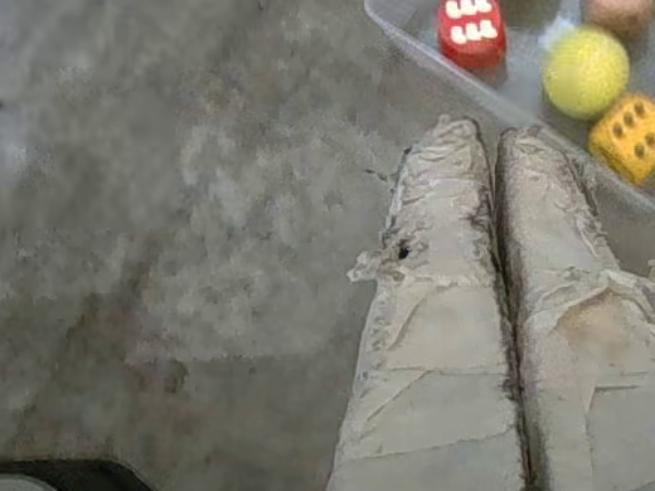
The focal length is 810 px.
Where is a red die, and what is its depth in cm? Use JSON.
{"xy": [470, 13], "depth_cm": 59.5}
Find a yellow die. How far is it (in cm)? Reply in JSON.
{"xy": [637, 132], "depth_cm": 56.7}
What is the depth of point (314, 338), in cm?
61.3
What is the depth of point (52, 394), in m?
0.626
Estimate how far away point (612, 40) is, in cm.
58.0
